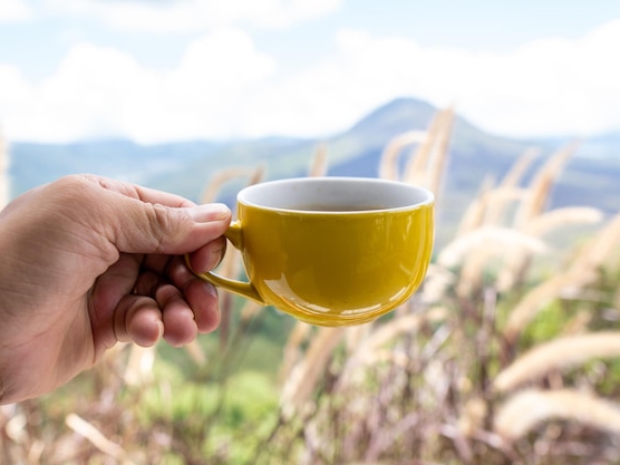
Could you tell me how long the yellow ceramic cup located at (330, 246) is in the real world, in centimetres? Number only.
10.3
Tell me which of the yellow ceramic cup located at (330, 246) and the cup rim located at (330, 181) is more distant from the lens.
cup rim
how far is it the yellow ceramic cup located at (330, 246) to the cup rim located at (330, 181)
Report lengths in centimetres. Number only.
7.3
